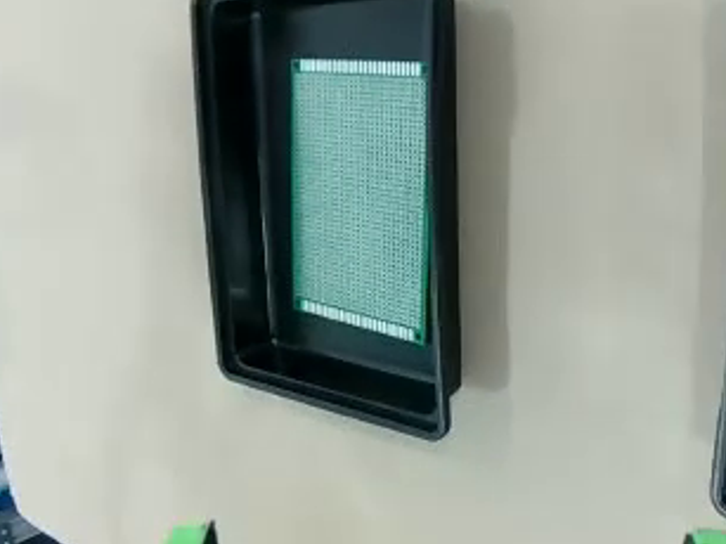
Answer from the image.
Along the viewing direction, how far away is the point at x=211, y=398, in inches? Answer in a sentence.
From the viewpoint of this photo, the point at x=211, y=398 is 18.7 inches away.
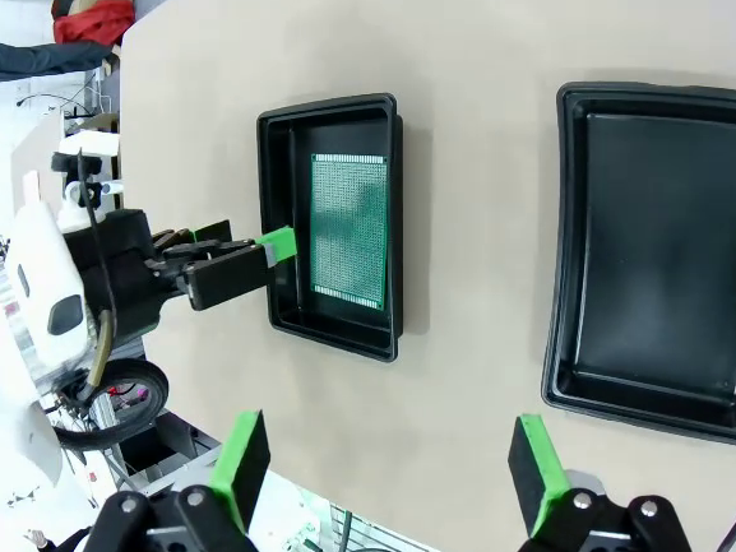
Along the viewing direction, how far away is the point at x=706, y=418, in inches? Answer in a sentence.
From the viewpoint of this photo, the point at x=706, y=418 is 8.0 inches away.
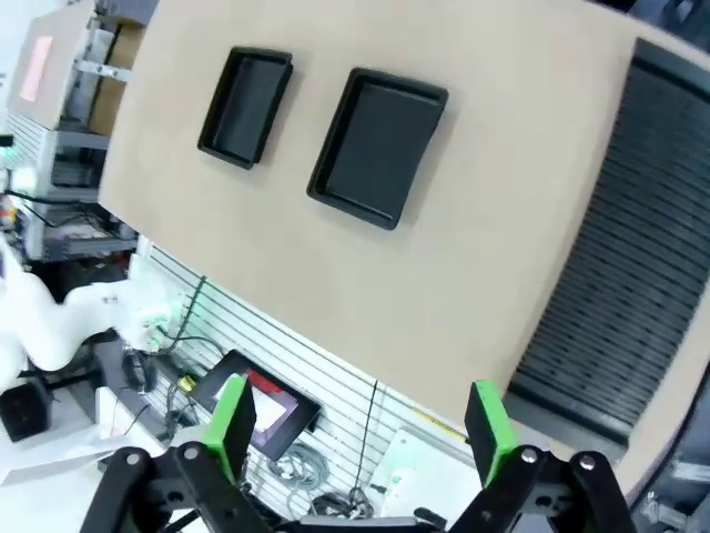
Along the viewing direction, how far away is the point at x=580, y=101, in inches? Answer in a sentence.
From the viewpoint of this photo, the point at x=580, y=101 is 15.4 inches away.
